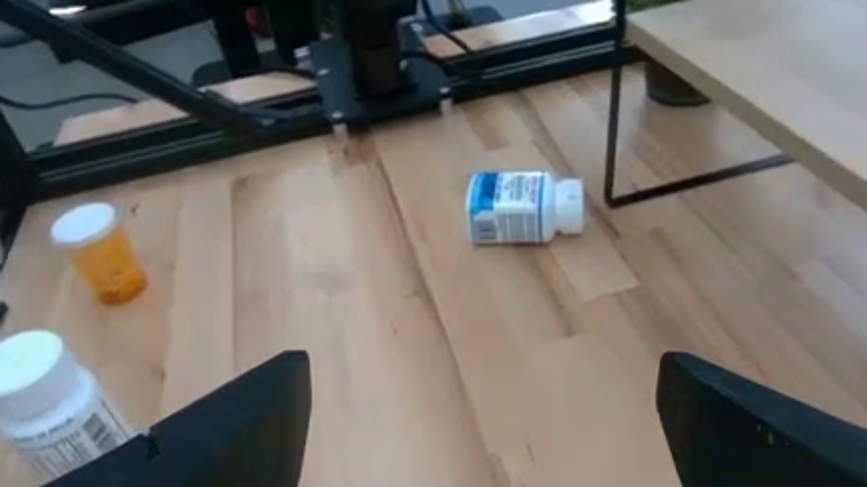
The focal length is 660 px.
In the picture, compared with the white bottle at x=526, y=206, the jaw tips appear lower.
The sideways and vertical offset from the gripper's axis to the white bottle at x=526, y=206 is 5.5 cm to the right and 6.7 cm down.
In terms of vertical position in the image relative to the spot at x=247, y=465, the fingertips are further up.
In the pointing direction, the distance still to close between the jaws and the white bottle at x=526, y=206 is 34.9 cm.
